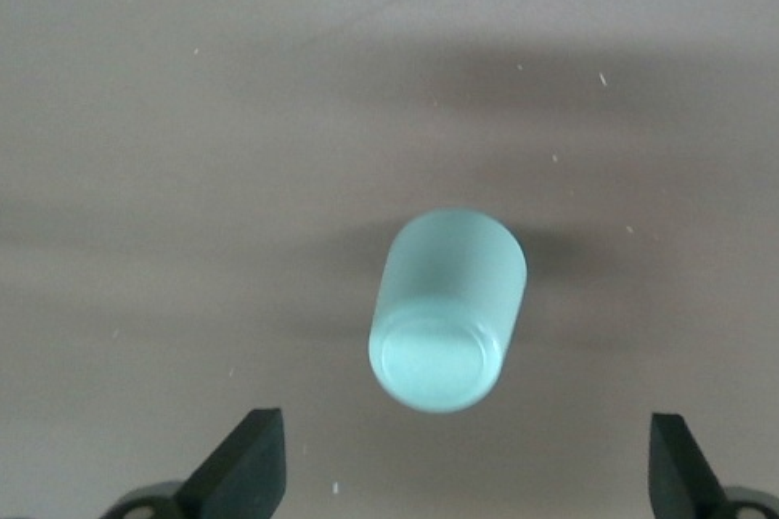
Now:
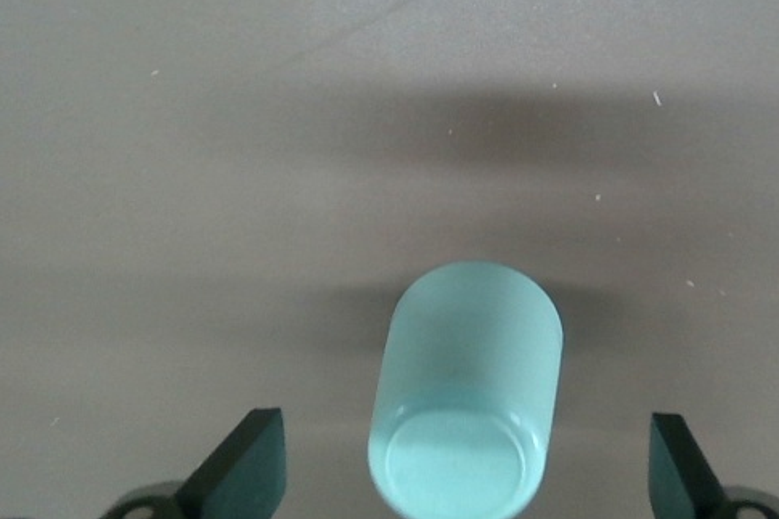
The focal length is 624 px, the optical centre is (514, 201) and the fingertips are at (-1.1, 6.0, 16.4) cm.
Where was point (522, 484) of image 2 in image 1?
[484, 375]
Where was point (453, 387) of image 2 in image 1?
[433, 303]
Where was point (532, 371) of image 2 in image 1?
[497, 296]
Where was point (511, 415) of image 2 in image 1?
[478, 325]
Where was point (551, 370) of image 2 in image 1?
[515, 298]
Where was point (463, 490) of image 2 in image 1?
[440, 378]
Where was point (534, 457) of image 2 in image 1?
[493, 355]
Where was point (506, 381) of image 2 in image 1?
[475, 301]
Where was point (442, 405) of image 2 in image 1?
[426, 317]
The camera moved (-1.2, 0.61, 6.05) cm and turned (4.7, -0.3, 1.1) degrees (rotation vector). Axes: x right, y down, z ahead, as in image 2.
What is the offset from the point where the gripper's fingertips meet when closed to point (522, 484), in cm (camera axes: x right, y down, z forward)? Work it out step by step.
Match in image 1: (484, 375)
Lens distortion: small
With the camera's turn undone = (484, 375) rotated by (-4.7, 0.3, -1.1) degrees = (490, 432)
Shift in y = 432 - 484 = -52 px
Pixels from centre = 432 - 201 = 231 px
Depth = (focal length * move down - pixels from centre * move ahead) / shift = (624 * 0.61 - 231 * 6.05) / (-52) = (380.64 - 1397.55) / (-52) = -1016.91 / (-52) = 19.6 cm
Right of the camera = (x - centre x) * depth / focal length = (522 - 514) * 19.6 / 624 = 0.3 cm
Down from the camera = (y - centre y) * depth / focal length = (484 - 201) * 19.6 / 624 = 8.9 cm
Offset = (right, down, depth) - fingertips = (0.3, 8.9, 19.6) - (-1.1, 6.0, 16.4) = (1.4, 2.9, 3.2) cm
Would the fingertips close on that exact spot? no
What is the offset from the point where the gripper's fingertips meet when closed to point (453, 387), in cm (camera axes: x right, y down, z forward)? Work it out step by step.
Match in image 1: (433, 303)
Lens distortion: small
With the camera's turn undone = (433, 303) rotated by (-4.7, 0.3, -1.1) degrees = (437, 358)
Shift in y = 358 - 387 = -29 px
Pixels from centre = 358 - 201 = 157 px
Depth = (focal length * move down - pixels from centre * move ahead) / shift = (624 * 0.61 - 157 * 6.05) / (-29) = (380.64 - 949.85) / (-29) = -569.21 / (-29) = 19.6 cm
Right of the camera = (x - centre x) * depth / focal length = (453 - 514) * 19.6 / 624 = -1.9 cm
Down from the camera = (y - centre y) * depth / focal length = (387 - 201) * 19.6 / 624 = 5.8 cm
Offset = (right, down, depth) - fingertips = (-1.9, 5.8, 19.6) - (-1.1, 6.0, 16.4) = (-0.8, -0.2, 3.2) cm
Would the fingertips close on that exact spot? no
